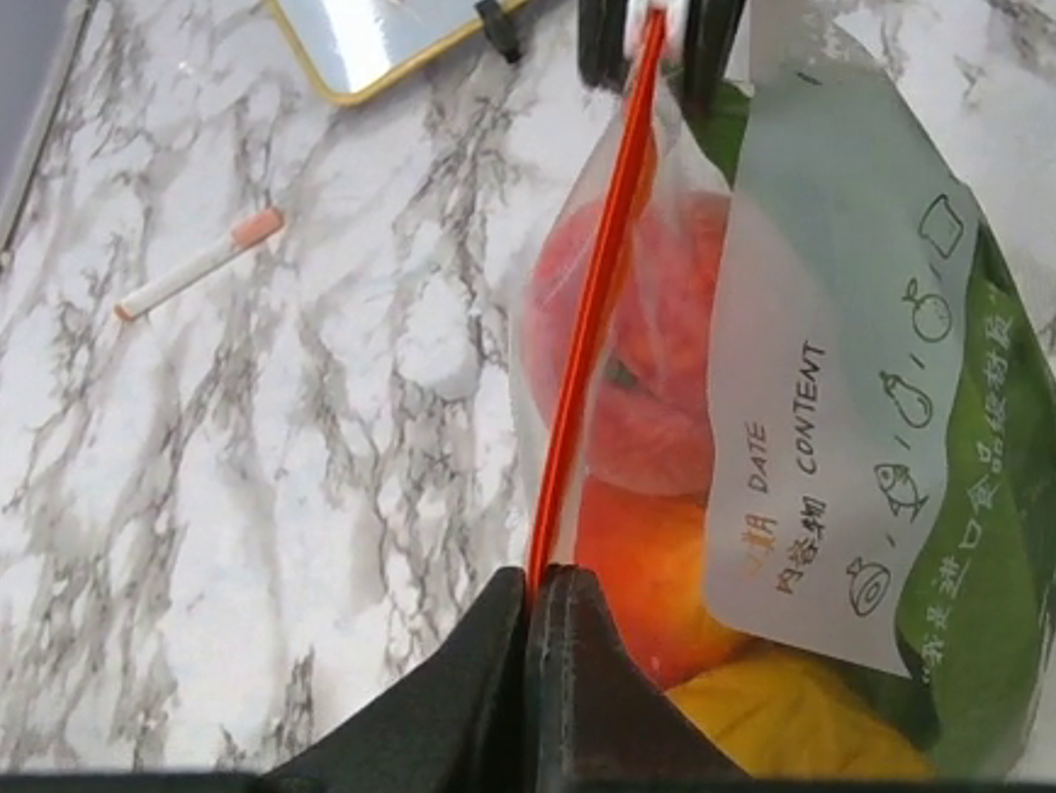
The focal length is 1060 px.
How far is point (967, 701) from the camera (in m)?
0.211
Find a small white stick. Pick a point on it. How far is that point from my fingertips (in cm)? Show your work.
Where the fingertips would meet: at (536, 592), depth ≈ 14.9 cm
Small white stick: at (266, 222), depth ≈ 63.6 cm
Ahead = object depth - fingertip depth = 63.6 - 14.9 = 48.7 cm
Right of the fingertips ≈ -18.7 cm
Down from the fingertips ≈ -16.2 cm
Total distance = √(ahead² + right² + down²) = √(48.7² + (-18.7)² + (-16.2)²) = 54.6 cm
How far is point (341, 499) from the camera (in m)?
0.530
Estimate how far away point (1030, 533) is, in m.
0.217
